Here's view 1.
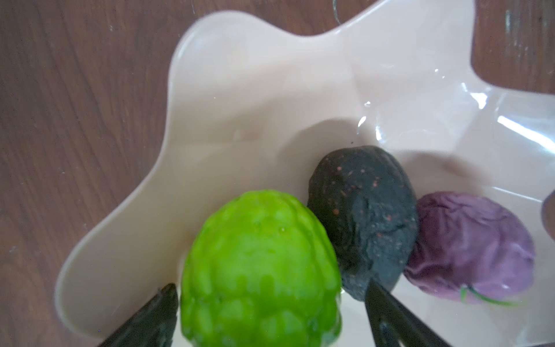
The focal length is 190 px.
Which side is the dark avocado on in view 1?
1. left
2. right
2
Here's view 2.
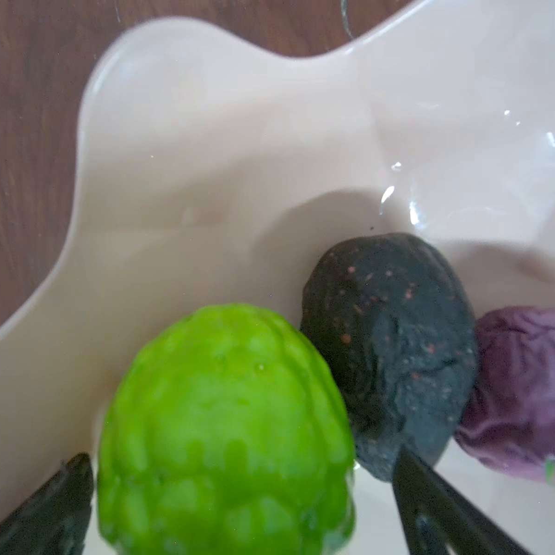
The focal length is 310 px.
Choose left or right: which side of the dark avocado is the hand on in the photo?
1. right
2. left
2
